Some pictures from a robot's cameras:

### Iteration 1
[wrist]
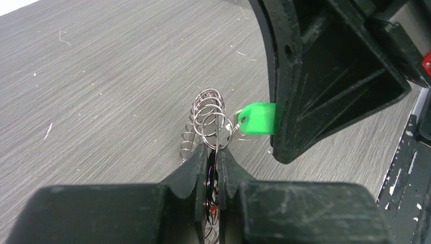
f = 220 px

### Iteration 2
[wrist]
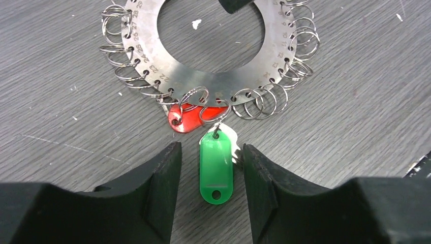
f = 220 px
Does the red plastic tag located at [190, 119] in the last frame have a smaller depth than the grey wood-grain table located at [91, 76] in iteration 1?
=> yes
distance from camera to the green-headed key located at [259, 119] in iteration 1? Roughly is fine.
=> roughly 13 cm
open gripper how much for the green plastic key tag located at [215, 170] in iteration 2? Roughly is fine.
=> roughly 2 cm
